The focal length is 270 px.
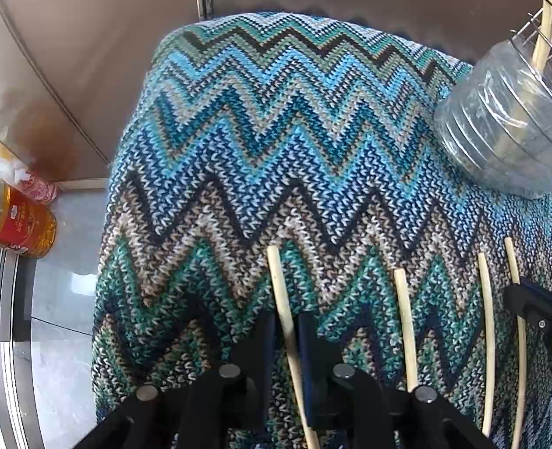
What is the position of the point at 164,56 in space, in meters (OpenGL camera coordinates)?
(-0.084, 0.127, -0.161)

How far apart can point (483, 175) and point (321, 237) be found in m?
0.123

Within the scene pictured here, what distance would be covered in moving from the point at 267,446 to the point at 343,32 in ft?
0.971

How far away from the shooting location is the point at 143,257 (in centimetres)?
11.3

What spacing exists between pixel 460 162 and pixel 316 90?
0.349 ft

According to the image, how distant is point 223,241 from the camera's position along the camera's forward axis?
123mm

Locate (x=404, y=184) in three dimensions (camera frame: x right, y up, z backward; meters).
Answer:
(0.073, 0.024, -0.142)

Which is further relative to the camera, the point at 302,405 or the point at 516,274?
the point at 516,274

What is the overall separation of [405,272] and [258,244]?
0.253 feet

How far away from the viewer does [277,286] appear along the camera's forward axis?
11.9 centimetres

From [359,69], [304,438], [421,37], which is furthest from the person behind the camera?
[421,37]

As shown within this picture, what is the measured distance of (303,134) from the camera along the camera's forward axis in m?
0.146

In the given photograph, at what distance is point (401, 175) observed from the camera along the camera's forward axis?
5.64 inches

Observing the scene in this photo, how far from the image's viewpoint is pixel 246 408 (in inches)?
2.52

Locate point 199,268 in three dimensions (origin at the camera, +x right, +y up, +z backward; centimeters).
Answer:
(-3.5, -1.9, -11.7)

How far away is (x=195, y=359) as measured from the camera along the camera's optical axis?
0.107 meters

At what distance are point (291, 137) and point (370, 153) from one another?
0.153ft

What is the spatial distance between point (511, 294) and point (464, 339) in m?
0.053

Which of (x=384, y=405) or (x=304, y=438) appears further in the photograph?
(x=304, y=438)

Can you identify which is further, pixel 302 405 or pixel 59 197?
pixel 59 197

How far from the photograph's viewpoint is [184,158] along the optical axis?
129 mm

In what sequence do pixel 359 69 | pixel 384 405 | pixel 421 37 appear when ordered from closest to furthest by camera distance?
1. pixel 384 405
2. pixel 359 69
3. pixel 421 37

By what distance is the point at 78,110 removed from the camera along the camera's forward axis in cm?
31.2
